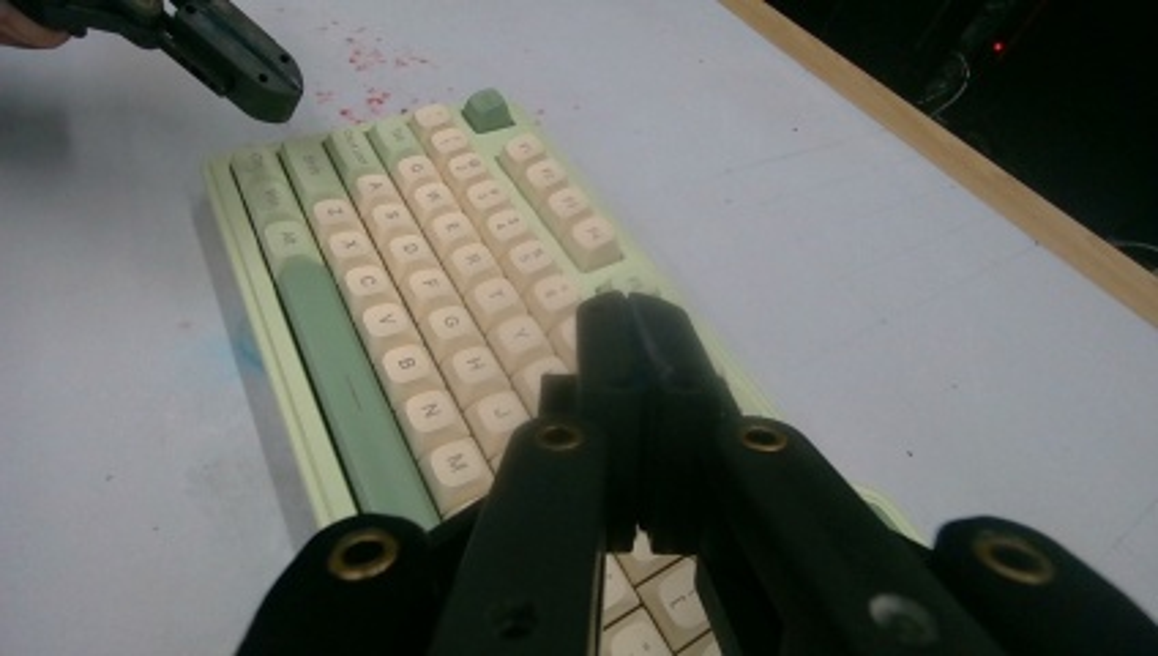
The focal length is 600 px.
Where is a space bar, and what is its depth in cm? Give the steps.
Location: (380, 468)
Edge pixels: (322, 409), (377, 385)
Size in pixels = √((377 − 322)² + (409 − 385)²) = 60 px
Real size ≈ 1.7 cm
Depth = focal length × real size / size in pixels = 600 × 1.7 / 60 = 17.0 cm
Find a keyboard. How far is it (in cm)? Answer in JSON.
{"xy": [424, 239], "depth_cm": 22.9}
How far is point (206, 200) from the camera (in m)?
0.255
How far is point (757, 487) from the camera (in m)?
0.065
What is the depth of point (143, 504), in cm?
17.5
